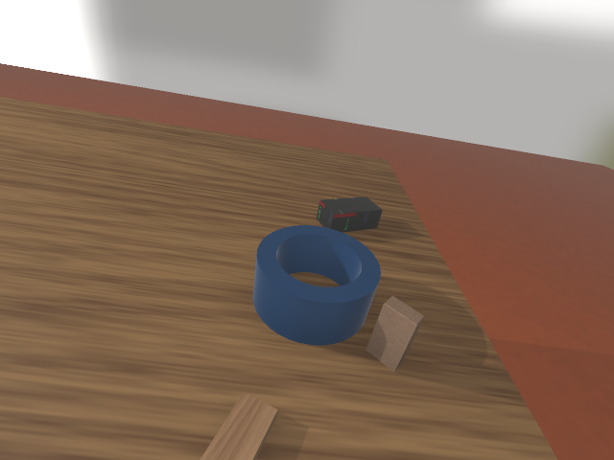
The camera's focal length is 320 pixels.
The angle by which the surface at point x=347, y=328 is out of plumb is 0°.
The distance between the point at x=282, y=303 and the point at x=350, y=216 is 19.5 centimetres.
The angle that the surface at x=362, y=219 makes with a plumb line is 0°.
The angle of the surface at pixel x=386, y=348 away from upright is 0°.
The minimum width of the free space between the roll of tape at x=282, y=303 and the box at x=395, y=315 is 1.6 centimetres.
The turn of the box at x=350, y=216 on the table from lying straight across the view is 25°.
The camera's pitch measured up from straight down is 59°.
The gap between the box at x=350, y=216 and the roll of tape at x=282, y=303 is 6.8 centimetres.
